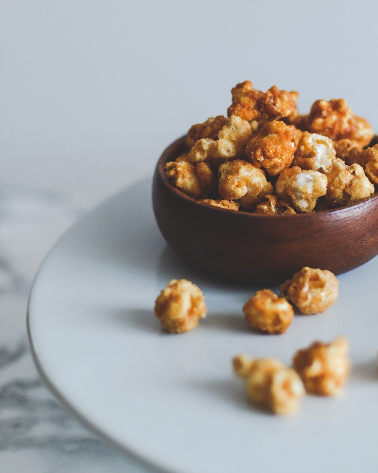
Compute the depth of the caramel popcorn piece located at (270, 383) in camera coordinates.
0.411 meters
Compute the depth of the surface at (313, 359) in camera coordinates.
0.418 meters
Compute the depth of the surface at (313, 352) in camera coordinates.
0.419 meters
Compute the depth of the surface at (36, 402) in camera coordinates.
0.579 meters
